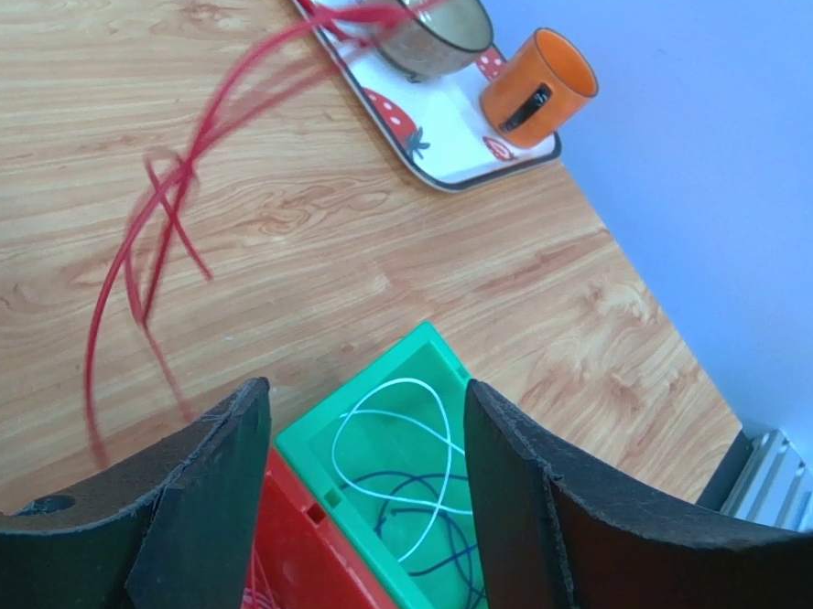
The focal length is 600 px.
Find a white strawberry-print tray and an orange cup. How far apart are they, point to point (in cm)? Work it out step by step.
White strawberry-print tray: at (428, 115), depth ≈ 56.5 cm
Orange cup: at (541, 88), depth ≈ 55.8 cm
Offset across the image ≈ 10.9 cm
Depth offset = 56.5 − 55.8 = 0.7 cm
Straight-line distance = √(offset across the image² + depth offset²) = √(10.9² + 0.7²) = 10.9 cm
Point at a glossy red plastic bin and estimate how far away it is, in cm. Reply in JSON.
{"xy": [326, 586], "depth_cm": 26.1}
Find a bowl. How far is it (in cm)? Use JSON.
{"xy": [436, 42], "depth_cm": 51.3}
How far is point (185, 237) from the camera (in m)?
0.366
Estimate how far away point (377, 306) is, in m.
0.425
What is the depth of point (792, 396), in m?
0.652
